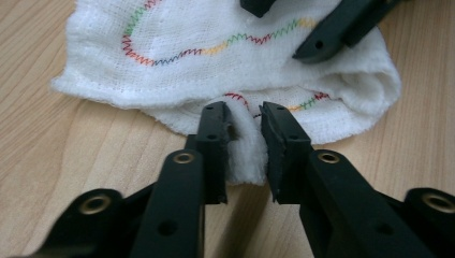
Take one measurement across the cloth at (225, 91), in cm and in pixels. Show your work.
Real size: about 14.8 cm
Opposite edges: (60, 91), (399, 91)
Size in the image = 399 - 60 = 339 px
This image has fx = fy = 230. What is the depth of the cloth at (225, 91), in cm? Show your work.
Distance = focal length * real size / size in the image = 230 * 14.8 / 339 = 10.0 cm
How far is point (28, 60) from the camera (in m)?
0.13
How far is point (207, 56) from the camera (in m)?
0.11
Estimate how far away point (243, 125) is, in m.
0.09
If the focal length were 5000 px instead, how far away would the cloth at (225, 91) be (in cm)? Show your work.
Distance = focal length * real size / size in the image = 5000 * 14.8 / 339 = 218.3 cm
